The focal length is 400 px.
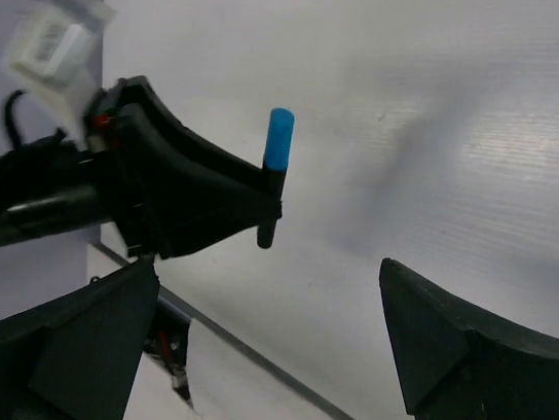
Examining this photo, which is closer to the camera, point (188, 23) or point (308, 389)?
point (308, 389)

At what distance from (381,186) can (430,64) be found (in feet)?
0.331

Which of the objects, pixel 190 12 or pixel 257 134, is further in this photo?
pixel 190 12

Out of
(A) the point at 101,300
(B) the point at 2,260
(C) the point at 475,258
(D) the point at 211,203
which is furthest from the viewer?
(B) the point at 2,260

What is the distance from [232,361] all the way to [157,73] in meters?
0.421

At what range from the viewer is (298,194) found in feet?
1.340

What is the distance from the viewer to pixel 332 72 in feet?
1.207

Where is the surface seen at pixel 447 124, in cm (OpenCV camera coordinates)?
(12.4, -6.3, 29.5)

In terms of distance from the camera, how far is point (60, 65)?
0.615 feet

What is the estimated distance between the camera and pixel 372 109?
0.340m

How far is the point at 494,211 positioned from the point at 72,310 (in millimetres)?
269

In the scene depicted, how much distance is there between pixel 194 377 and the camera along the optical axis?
0.578 metres

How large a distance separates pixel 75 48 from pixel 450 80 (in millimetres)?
244

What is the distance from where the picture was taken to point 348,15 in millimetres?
352

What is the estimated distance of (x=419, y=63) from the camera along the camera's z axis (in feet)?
1.009

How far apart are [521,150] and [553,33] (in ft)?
0.237

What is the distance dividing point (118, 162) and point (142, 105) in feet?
0.172

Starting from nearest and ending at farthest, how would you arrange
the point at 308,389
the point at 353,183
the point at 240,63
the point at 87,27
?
the point at 87,27, the point at 353,183, the point at 308,389, the point at 240,63

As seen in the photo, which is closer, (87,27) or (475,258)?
(87,27)

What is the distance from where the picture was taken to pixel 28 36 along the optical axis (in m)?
0.180

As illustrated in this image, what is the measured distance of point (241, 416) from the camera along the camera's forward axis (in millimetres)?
499

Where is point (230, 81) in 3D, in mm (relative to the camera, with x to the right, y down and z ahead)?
(-57, -150, 476)

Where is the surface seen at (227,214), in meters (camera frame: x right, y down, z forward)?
(-0.035, 0.003, 0.271)
